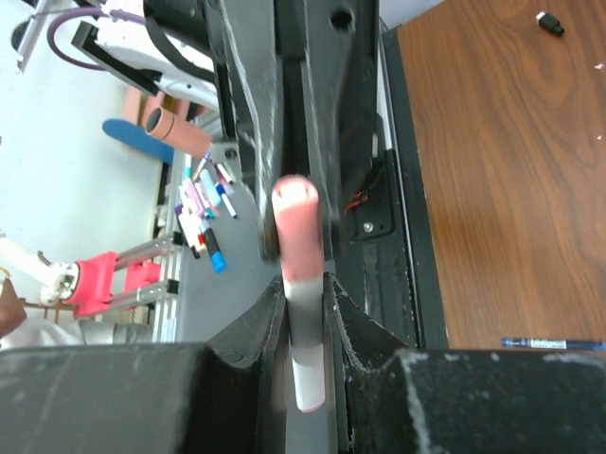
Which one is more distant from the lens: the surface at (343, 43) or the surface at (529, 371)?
the surface at (343, 43)
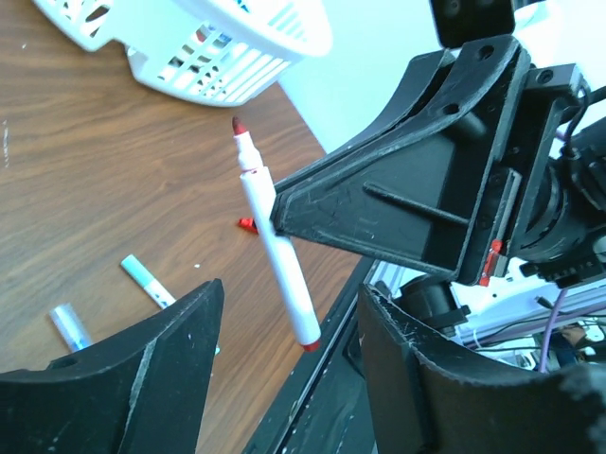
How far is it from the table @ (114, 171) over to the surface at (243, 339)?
approx. 216 mm
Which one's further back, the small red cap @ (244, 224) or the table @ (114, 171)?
the small red cap
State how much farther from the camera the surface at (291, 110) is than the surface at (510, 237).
approx. 566 mm
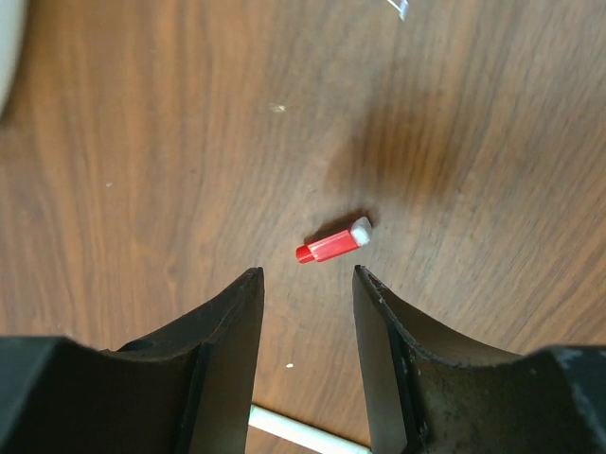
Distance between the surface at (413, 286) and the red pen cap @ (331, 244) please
approx. 49 mm
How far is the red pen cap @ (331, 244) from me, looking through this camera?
approx. 178 mm
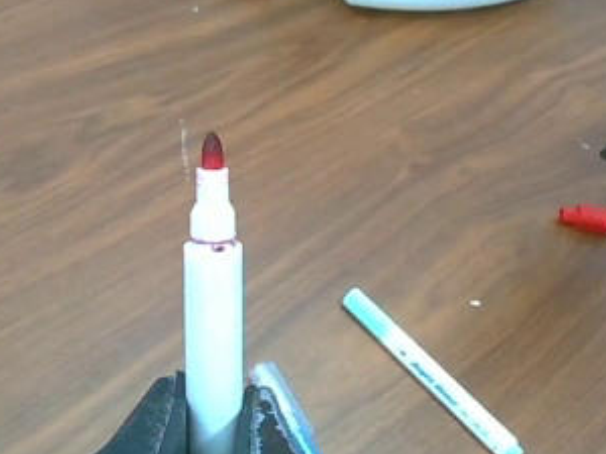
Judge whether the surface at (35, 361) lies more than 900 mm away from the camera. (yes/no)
no
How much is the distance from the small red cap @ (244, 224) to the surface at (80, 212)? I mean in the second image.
approx. 187 mm
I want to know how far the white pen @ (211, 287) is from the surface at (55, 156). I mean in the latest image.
approx. 359 mm
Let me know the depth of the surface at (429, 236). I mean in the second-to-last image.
approx. 175 mm
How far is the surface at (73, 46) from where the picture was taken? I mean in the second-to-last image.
approx. 187 mm
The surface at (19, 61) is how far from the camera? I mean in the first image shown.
approx. 759 mm
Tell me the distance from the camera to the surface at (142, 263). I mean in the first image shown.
approx. 897 mm
